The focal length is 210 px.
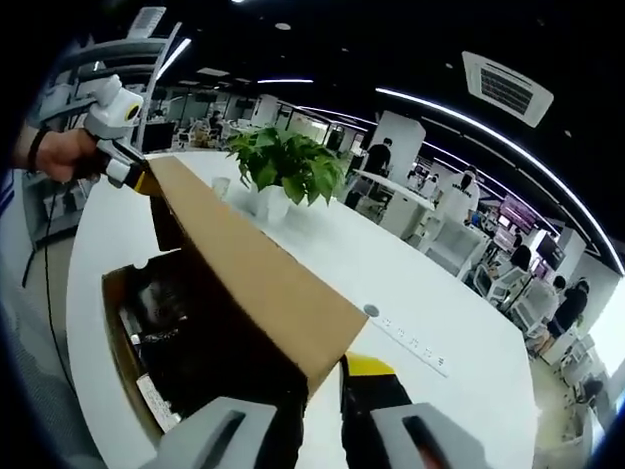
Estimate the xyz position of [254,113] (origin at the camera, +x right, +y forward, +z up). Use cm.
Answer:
(-187.1, 576.6, 388.9)

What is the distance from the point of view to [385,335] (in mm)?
390

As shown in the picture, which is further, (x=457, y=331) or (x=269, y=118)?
(x=269, y=118)

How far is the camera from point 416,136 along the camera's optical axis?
4.582m

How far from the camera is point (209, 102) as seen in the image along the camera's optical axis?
4.890m

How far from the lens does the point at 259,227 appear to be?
62.8 centimetres

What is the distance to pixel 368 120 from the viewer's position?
205.48 inches

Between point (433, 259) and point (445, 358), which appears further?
point (433, 259)

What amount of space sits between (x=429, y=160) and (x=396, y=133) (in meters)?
1.555

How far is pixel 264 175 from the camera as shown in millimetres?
519

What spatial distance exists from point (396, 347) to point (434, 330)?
0.536ft

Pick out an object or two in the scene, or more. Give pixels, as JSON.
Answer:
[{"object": "box", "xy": [129, 375]}]

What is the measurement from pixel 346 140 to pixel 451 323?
6025 millimetres

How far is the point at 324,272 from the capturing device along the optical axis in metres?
0.528

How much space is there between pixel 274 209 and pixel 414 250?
2.135 ft

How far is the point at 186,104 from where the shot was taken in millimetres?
4439

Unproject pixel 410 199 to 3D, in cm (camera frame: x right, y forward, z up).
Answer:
(141.0, 280.3, 53.0)

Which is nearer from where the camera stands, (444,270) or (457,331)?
(457,331)
